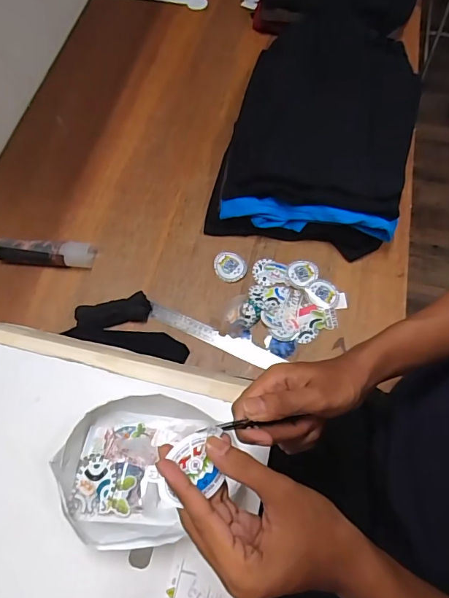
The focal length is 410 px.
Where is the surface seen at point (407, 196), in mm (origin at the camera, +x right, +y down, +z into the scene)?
(389, -218, 845)

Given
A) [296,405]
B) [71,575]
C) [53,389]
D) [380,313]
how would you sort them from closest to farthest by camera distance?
[296,405] → [71,575] → [53,389] → [380,313]

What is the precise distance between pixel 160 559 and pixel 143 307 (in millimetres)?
392

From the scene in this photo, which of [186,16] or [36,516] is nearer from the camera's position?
[36,516]

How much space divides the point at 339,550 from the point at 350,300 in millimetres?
529

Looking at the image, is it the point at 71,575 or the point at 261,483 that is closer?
the point at 261,483

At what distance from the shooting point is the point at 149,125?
0.933 meters

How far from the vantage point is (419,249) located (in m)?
1.649

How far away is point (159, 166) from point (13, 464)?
621 mm

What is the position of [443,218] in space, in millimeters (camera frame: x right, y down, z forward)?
(939, -346, 1699)

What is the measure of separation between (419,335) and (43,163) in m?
0.845

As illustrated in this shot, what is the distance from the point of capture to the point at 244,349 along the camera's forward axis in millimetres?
731

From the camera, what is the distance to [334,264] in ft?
2.568

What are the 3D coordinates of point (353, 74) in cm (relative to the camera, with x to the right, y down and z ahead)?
(34.7, -60.4, 105.8)

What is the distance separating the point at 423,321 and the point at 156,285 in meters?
0.499

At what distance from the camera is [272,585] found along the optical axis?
26.7 centimetres

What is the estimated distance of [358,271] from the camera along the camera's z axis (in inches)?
30.39

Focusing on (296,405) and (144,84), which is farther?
(144,84)

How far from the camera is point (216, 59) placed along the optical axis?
0.993 m

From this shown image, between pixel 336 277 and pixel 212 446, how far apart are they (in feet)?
1.760

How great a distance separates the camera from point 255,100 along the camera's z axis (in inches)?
43.08

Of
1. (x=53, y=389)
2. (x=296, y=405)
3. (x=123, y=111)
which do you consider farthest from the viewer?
(x=123, y=111)

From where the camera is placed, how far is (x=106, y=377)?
0.551 metres
